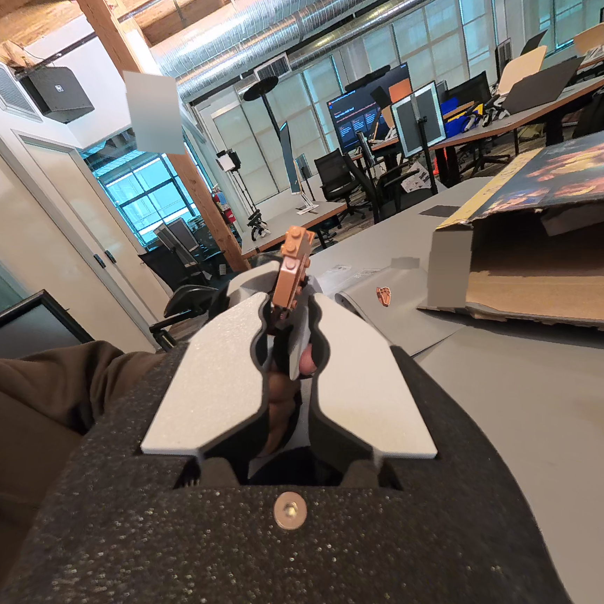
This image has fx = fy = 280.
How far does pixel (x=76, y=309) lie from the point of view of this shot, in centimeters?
Around 236.0 cm.
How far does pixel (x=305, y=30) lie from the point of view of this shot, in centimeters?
Around 447.2 cm.
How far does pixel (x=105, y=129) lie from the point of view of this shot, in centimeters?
Around 362.8 cm.
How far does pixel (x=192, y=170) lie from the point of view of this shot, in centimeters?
Around 270.7 cm.
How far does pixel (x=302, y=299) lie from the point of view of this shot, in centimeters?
Around 17.6 cm.
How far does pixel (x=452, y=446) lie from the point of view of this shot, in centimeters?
Around 6.5 cm.
